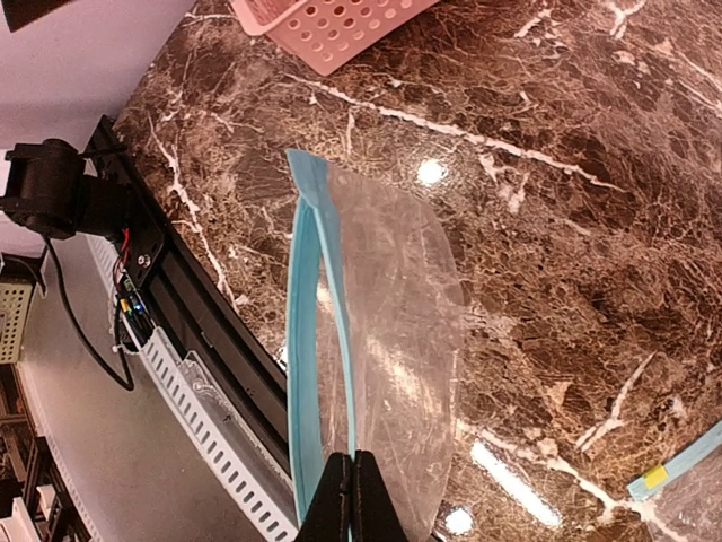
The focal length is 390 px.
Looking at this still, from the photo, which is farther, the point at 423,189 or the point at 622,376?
the point at 423,189

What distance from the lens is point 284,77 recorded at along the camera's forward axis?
0.311 metres

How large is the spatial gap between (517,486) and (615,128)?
230 millimetres

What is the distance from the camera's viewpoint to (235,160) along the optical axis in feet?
1.064

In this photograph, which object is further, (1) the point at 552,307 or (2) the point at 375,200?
(2) the point at 375,200

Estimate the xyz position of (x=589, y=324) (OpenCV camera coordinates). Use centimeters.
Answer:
(13.7, 3.0, 19.2)

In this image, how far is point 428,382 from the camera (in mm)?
230

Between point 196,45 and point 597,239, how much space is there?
1.494 feet

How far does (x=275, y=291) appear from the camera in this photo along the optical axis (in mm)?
288

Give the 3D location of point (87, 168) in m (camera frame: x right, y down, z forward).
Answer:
(-0.380, -0.148, 0.457)

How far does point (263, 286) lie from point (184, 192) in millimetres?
143

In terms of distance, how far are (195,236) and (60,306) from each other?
0.335 m

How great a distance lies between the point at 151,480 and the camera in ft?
1.116

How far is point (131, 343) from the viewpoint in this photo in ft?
1.223

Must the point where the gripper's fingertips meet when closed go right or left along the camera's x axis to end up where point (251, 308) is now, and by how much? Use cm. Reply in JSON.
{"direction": "left", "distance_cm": 7.9}

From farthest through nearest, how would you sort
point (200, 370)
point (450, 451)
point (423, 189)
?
point (200, 370) > point (423, 189) > point (450, 451)

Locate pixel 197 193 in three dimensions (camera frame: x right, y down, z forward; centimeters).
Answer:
(-14.4, -7.4, 34.2)

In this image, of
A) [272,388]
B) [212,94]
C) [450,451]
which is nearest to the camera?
[450,451]

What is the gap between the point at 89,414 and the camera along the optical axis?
0.407m

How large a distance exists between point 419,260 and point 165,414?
28.4 cm

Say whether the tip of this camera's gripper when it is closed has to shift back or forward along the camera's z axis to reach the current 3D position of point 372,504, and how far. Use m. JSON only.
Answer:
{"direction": "back", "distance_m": 0.026}

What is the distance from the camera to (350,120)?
0.276 meters

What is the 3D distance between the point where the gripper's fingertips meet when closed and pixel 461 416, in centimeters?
14.7

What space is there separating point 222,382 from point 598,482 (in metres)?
0.288

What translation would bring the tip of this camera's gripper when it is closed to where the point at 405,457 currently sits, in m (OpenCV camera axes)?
(0.035, 0.068, 0.134)

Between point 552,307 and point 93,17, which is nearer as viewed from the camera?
point 552,307

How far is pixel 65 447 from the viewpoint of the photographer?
44.6 centimetres
